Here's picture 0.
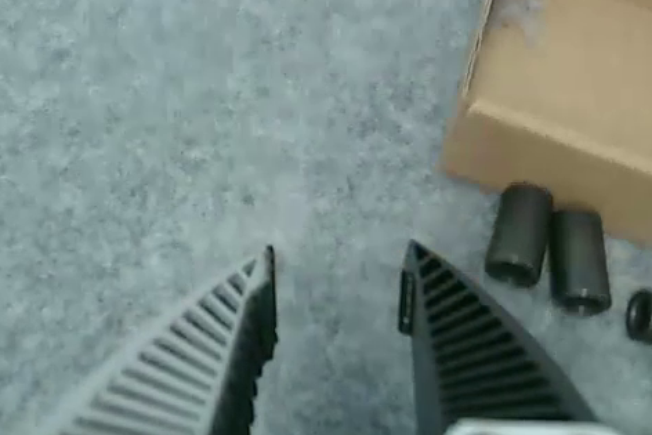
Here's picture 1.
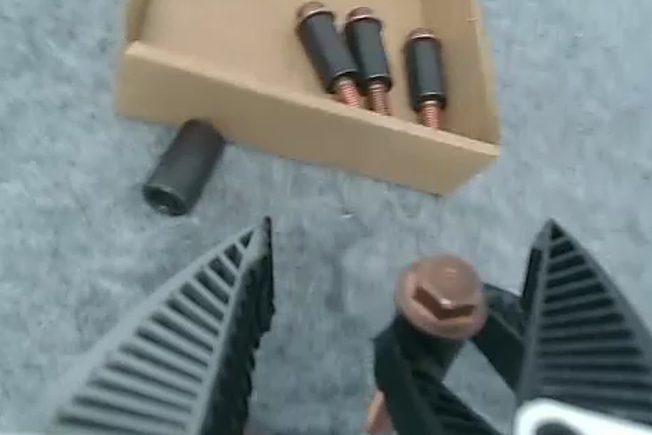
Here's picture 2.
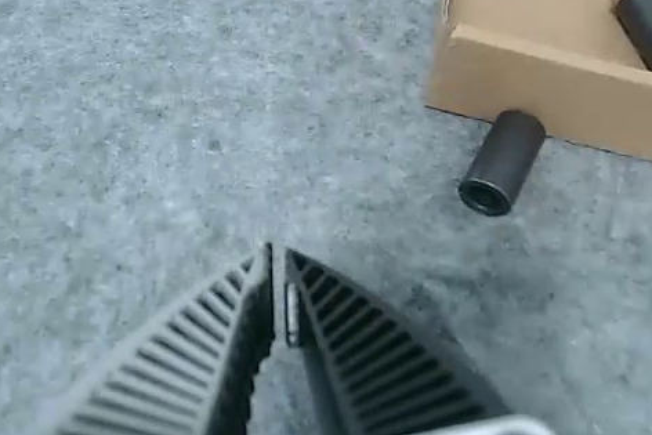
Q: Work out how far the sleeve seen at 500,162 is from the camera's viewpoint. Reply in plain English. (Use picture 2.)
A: Its depth is about 195 mm.
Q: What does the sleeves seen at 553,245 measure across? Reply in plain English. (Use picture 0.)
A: The sleeves seen at 553,245: about 17 mm.
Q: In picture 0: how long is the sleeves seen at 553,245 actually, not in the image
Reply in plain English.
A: I'd say 34 mm.
